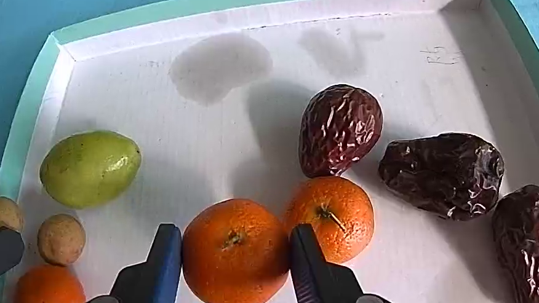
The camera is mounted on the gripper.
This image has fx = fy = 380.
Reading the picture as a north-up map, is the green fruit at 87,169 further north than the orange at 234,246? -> yes
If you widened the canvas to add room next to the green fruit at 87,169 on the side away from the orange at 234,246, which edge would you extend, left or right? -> left
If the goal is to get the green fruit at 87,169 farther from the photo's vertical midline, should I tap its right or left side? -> right
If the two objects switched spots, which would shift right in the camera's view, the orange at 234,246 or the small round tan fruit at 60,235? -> the small round tan fruit
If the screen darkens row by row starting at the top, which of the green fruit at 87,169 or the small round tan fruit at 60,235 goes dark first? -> the green fruit
